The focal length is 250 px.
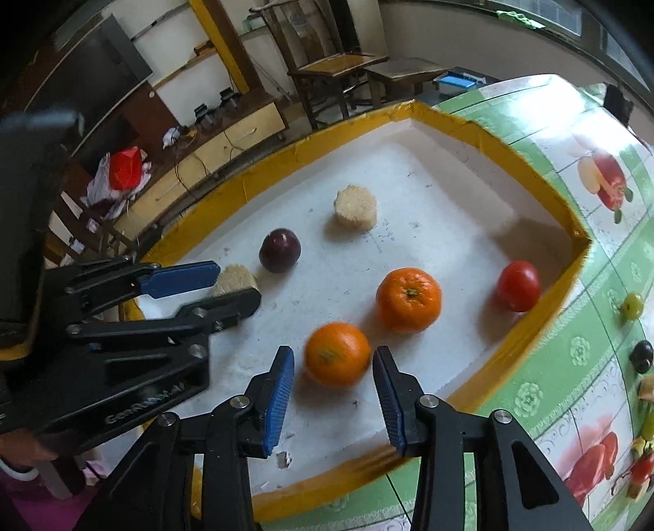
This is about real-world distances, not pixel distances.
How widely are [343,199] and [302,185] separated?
0.049 metres

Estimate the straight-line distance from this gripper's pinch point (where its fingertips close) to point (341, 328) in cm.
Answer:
1.9

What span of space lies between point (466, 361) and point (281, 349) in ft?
0.342

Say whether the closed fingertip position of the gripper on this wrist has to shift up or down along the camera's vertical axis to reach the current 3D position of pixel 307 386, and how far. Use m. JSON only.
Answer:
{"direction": "down", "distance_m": 0.021}

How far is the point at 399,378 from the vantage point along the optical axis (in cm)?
9.1

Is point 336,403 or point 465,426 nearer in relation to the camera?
point 465,426

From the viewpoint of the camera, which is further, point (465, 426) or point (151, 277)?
point (151, 277)

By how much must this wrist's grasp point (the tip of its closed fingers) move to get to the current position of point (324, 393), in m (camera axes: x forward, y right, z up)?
(0.010, -0.003, -0.024)

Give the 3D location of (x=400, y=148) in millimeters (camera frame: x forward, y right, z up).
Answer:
(186, 62, 122)

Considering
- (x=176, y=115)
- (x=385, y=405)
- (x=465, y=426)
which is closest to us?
(x=465, y=426)

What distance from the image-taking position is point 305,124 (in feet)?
4.845

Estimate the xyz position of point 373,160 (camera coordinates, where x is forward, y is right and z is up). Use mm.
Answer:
(188, 37, 107)

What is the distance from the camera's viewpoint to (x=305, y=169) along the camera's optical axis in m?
0.185

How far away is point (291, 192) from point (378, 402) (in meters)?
0.166

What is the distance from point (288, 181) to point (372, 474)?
19.9 centimetres

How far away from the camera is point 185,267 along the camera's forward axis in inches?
5.68

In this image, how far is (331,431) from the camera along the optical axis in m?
0.130

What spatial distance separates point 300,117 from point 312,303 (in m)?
1.876

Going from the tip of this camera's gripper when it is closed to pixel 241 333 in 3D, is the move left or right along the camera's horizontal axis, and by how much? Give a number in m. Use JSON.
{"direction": "left", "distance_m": 0.061}

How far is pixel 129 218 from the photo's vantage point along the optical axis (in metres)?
1.278

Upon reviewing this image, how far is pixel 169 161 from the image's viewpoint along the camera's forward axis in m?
1.235

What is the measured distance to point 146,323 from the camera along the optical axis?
0.081 m

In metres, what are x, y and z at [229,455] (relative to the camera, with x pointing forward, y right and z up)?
(0.054, -0.027, -0.045)

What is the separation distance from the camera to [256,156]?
4.780 feet

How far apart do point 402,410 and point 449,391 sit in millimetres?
67

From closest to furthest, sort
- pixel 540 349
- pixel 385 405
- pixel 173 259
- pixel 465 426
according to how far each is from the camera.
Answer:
pixel 465 426 < pixel 385 405 < pixel 540 349 < pixel 173 259

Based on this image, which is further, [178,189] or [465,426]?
[178,189]
